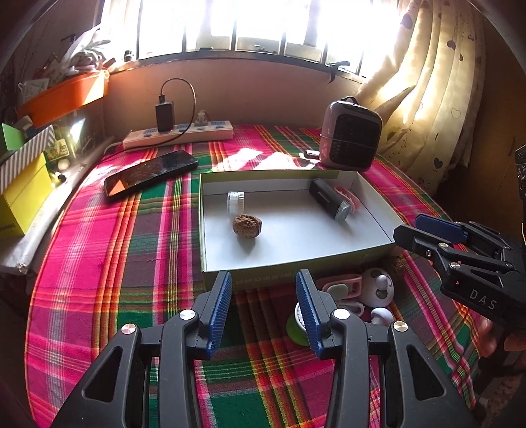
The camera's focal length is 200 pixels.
[request] From the camera's view, is the claim 'the walnut is not right of the black phone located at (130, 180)' mistaken?
[1] no [2] yes
[reply] [2]
[request] If the photo were rotated a quarter turn clockwise, would the black phone end up nearer the bottom or top?
[1] bottom [2] top
[reply] [2]
[request] If you stood beside the camera facing the same way as the lens, which side is the plaid cloth located at (125, 262) on, left or right?
[1] left [2] right
[reply] [1]
